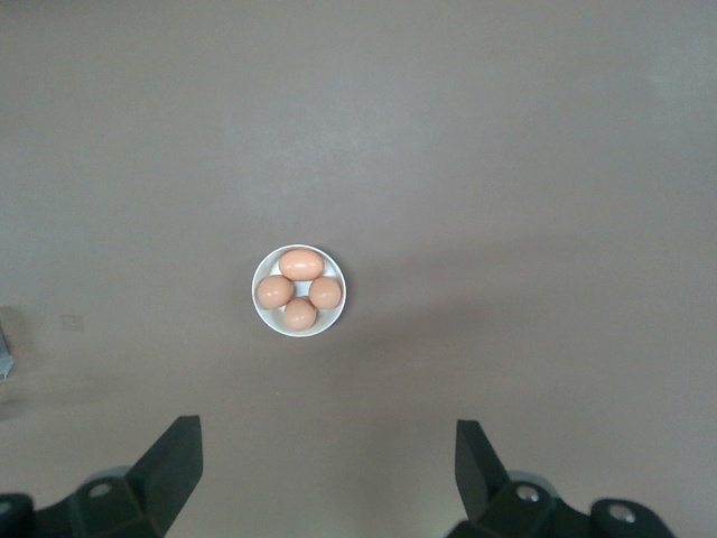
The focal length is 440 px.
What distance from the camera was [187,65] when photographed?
550 millimetres

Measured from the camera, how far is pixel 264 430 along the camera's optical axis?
630 mm

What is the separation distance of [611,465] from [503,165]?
18.21 inches

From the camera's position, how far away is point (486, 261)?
589 mm

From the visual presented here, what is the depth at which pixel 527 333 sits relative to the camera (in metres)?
0.604

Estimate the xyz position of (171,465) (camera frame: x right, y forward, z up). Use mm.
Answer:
(-55, 125, -57)

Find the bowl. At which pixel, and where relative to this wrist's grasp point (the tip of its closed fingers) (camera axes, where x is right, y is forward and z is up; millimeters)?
[266, 276], offset (-114, 407, 52)

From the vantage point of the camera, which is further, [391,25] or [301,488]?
[301,488]

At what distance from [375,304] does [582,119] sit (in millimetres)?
363

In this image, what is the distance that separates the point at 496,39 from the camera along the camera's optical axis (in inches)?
21.39

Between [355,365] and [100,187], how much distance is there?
1.386 feet

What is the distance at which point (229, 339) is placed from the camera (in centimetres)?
60.9

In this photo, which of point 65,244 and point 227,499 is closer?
point 65,244

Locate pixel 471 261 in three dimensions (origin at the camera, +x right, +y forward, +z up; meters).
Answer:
(0.149, 0.589, 0.012)

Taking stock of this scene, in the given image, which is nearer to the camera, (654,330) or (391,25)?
(391,25)

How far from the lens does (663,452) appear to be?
2.040 ft

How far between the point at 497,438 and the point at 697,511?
31.5 centimetres

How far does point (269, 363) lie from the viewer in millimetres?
614
